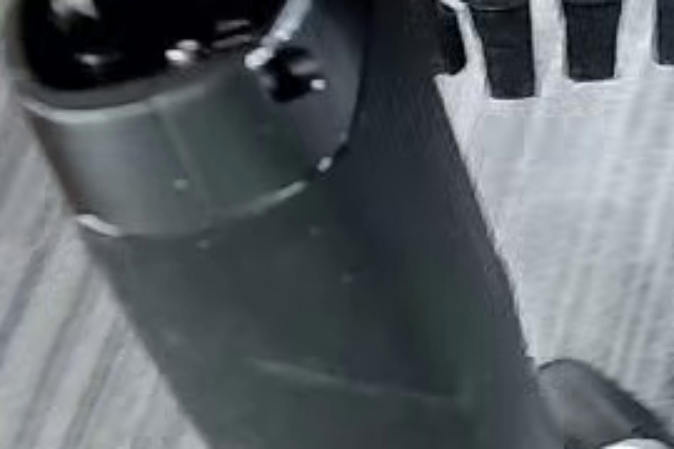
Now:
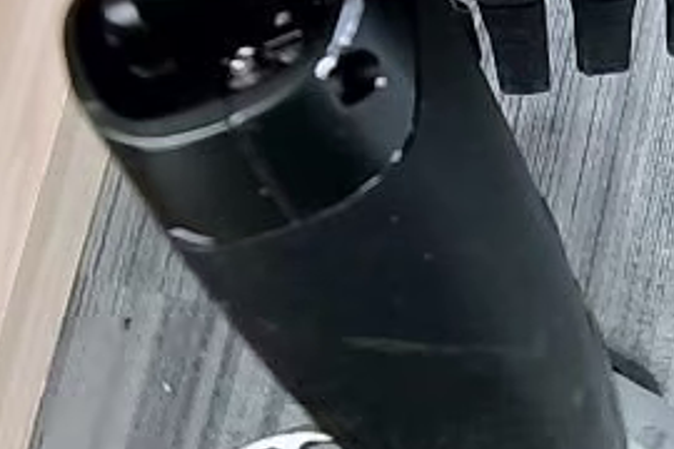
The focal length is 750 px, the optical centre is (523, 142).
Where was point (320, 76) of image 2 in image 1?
moved
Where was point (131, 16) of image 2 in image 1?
on the gripper
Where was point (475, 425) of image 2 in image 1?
on the gripper
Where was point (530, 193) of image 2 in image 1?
on the gripper
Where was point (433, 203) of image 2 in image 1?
on the gripper
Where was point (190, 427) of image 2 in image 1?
out of view
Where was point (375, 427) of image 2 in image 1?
on the gripper
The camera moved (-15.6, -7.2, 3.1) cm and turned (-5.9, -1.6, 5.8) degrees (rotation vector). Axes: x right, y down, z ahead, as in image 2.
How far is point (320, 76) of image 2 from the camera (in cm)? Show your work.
Match in image 1: it moved, so can't triangulate
Depth ≈ 6.3 cm
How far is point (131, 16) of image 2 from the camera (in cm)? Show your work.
Match in image 1: it moves with the camera, so can't triangulate
Depth ≈ 6.9 cm
